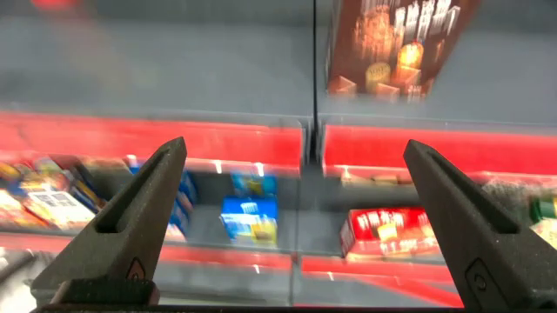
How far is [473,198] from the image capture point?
87 millimetres

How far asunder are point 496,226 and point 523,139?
0.200 meters

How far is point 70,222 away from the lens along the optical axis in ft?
1.889

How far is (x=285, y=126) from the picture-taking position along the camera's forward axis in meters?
0.235

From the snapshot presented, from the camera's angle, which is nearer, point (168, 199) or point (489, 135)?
point (168, 199)

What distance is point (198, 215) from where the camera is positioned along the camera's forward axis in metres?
0.602

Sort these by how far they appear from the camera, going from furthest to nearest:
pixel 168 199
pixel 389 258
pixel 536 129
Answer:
pixel 389 258 → pixel 536 129 → pixel 168 199

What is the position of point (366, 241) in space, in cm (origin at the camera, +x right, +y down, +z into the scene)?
(15.0, 14.3, 47.2)

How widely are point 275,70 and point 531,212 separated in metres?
0.492

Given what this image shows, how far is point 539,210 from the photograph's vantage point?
17.46 inches

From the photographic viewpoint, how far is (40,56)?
29.0cm

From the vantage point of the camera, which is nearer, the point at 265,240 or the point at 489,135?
the point at 489,135

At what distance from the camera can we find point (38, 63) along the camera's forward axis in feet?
0.933

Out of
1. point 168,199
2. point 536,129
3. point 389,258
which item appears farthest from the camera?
point 389,258

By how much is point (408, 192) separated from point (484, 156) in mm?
410

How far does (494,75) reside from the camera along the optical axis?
0.258 m

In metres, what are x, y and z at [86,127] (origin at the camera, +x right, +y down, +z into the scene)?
(-0.169, -0.025, 0.251)

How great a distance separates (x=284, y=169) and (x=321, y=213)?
375mm

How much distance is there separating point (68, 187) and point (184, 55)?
1.212 ft

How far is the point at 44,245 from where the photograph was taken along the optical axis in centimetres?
60.8

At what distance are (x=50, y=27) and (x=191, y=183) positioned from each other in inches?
13.93

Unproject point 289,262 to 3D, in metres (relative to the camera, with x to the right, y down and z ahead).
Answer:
(0.025, 0.215, 0.572)

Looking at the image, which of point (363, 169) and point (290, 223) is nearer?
point (363, 169)
